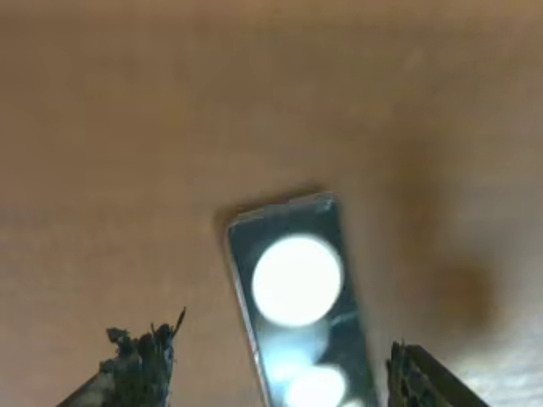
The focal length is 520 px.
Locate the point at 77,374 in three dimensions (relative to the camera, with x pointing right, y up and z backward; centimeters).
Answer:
(-11.1, -9.8, -30.5)

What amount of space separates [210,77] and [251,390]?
194 millimetres

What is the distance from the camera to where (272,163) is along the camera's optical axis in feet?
1.030

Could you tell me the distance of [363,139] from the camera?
324mm

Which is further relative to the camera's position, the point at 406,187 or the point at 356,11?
the point at 406,187

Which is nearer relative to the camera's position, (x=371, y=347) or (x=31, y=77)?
(x=31, y=77)

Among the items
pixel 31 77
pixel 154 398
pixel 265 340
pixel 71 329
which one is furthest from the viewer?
pixel 265 340

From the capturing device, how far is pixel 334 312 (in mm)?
329

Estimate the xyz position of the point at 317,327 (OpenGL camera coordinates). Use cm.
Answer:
(2.9, -7.8, -32.8)

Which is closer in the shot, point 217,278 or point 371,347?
point 217,278

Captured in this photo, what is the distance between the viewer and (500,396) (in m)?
0.371

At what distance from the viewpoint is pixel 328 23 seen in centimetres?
31.0

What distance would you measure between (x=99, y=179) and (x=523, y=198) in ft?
0.914

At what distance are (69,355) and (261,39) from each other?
0.213 metres

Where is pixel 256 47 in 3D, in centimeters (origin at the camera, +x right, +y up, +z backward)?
(-0.9, 9.2, -30.3)

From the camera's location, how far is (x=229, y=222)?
0.312 meters

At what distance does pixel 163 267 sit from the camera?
308 millimetres

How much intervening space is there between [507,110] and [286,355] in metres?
0.218

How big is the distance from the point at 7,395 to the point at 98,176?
133 millimetres

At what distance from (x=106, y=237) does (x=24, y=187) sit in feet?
0.166

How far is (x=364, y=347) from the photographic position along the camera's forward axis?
0.338 m

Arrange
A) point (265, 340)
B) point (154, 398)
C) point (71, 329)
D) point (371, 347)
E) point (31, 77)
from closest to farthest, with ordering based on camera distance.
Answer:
point (154, 398) → point (31, 77) → point (71, 329) → point (265, 340) → point (371, 347)

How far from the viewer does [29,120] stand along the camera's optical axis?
28.3 centimetres
